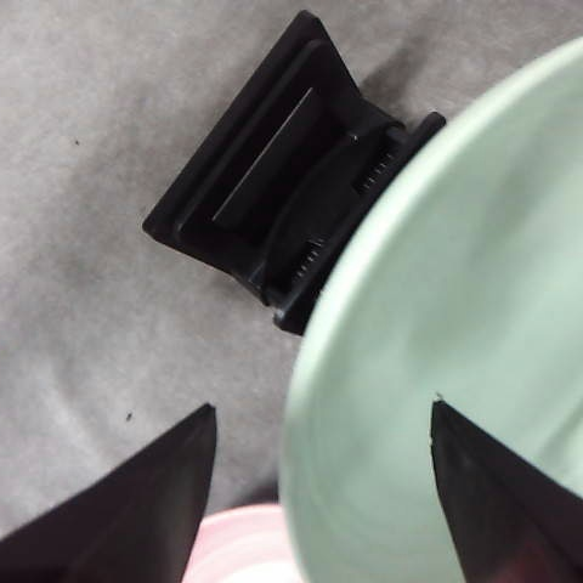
1. Is the green plate @ column 518, row 282 still farther away than 1 inch along the line the tool tip is pointing?
Yes.
2. How far across, left or right, is the green plate @ column 518, row 282 from the jaws in inches? Number only. Positive means right.
2.5
